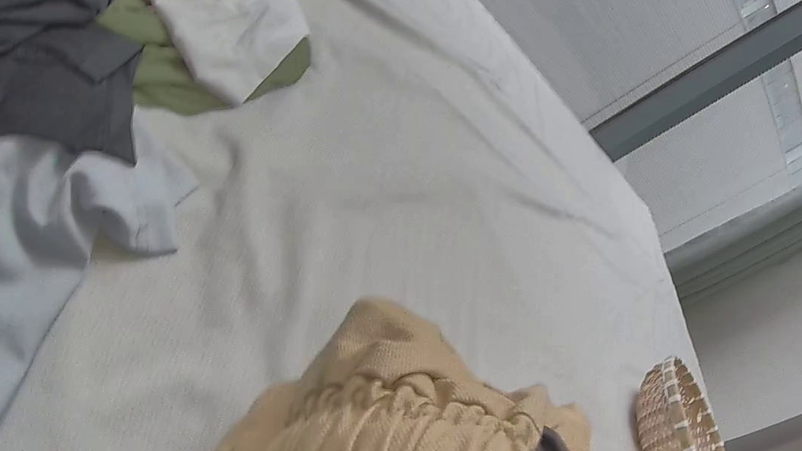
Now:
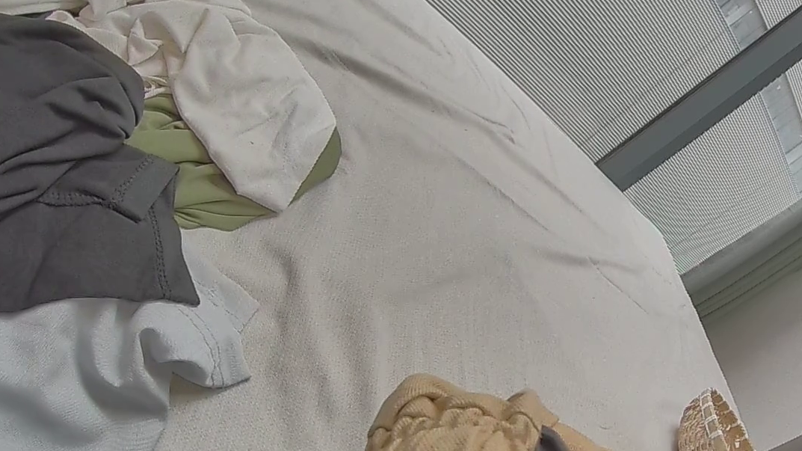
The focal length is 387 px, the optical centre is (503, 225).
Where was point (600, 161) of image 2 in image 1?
[593, 129]
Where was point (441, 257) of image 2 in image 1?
[400, 176]
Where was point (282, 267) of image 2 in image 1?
[229, 153]
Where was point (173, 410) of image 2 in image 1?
[94, 265]
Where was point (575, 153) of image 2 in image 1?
[563, 112]
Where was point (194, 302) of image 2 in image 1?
[131, 162]
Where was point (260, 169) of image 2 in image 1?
[221, 60]
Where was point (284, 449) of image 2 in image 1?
[198, 325]
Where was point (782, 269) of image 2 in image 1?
[766, 260]
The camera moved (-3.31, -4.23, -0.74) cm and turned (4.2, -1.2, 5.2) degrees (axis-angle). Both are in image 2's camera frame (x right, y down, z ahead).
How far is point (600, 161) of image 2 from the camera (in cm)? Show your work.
Match in image 1: (593, 129)
Lens distortion: small
With the camera's turn undone = (593, 129) rotated by (-4.2, 1.2, -5.2) degrees = (592, 150)
Disparity in y = 150 - 161 = -11 px
Pixels from centre = 150 - 225 = -75 px
Depth = (focal length * move down - pixels from centre * move ahead) / disparity = (387 * (-4.23) - (-75) * (-0.74)) / (-11) = (-1637.01 - 55.5) / (-11) = -1692.51 / (-11) = 153.9 cm
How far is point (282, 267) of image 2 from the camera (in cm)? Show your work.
Match in image 1: (229, 153)
Lens distortion: too large to triangulate
Depth: about 23.7 cm
